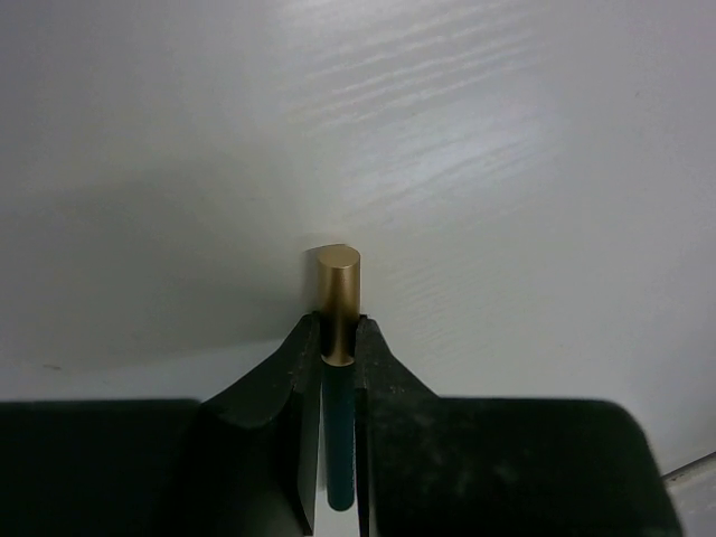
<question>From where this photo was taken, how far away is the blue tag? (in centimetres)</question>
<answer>I don't see the blue tag anywhere in the frame.</answer>
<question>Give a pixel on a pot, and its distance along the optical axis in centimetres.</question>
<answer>I'd need a view that shows the pot, and this one doesn't.</answer>
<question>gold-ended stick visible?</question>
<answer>Yes</answer>
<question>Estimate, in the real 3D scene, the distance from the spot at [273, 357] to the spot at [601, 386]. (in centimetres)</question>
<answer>Approx. 20.0 cm</answer>
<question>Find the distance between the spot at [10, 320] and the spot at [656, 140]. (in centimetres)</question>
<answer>Approx. 21.2 cm</answer>
